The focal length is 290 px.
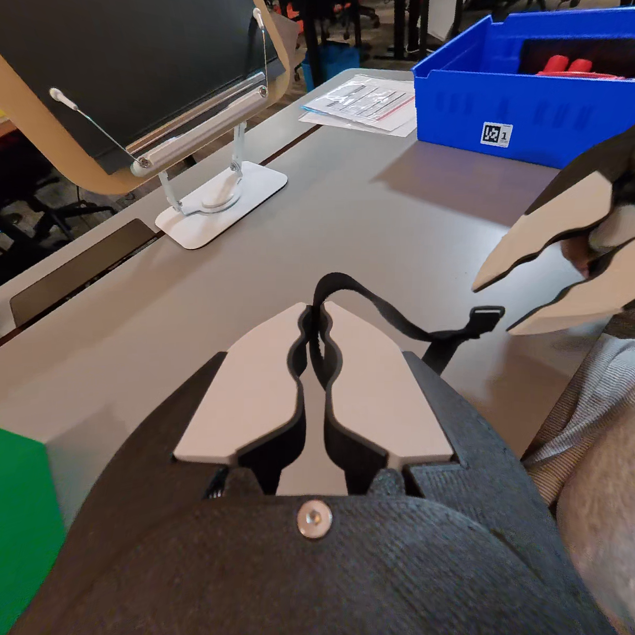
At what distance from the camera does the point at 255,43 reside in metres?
0.39

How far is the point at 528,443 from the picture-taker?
223mm

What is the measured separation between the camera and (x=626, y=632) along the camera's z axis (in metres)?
0.16

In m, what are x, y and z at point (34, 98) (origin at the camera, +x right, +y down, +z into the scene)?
(-0.290, -0.223, 0.302)

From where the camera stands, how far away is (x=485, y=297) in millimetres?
306

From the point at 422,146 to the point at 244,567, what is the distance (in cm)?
59.4

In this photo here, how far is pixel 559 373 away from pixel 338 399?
10.54 inches

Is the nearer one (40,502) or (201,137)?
(40,502)

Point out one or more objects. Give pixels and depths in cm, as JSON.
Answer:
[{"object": "blue bin", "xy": [532, 104], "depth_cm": 36.2}, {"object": "black strap", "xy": [385, 315], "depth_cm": 20.6}, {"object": "green bin", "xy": [11, 518], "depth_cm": 22.0}, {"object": "grey table", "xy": [348, 222], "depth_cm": 42.6}]

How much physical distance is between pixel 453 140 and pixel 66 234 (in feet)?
7.87

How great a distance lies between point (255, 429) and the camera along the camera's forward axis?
0.07m

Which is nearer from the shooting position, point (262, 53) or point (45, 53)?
point (45, 53)

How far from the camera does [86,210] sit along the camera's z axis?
205.0 cm

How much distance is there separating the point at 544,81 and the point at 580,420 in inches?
15.12

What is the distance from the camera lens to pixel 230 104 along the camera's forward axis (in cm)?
38.8

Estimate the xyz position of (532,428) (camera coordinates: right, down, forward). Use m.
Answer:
(0.173, 0.091, 0.227)

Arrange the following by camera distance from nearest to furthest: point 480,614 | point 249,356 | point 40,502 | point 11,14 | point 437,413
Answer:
point 480,614, point 437,413, point 249,356, point 40,502, point 11,14

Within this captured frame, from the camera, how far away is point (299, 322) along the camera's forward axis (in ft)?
0.36
